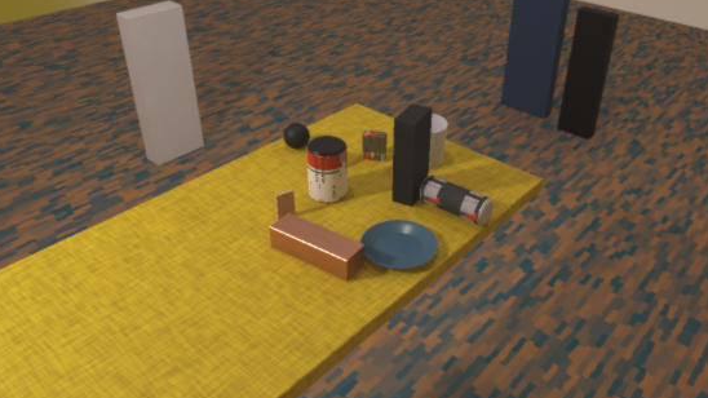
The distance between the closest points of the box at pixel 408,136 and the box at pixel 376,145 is 94 millimetres.
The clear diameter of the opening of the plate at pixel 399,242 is 128 millimetres.
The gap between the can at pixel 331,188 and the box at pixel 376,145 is 108 millimetres.
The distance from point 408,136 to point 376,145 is 206 millimetres.
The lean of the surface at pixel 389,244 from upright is 90°.
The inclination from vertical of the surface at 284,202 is 0°.
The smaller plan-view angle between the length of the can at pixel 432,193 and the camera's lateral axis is 40°.
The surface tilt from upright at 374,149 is 0°.
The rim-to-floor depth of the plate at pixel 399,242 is 11 millimetres.
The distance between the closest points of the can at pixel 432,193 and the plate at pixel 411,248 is 63 millimetres.
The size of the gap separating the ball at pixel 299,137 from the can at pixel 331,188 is 132 millimetres.
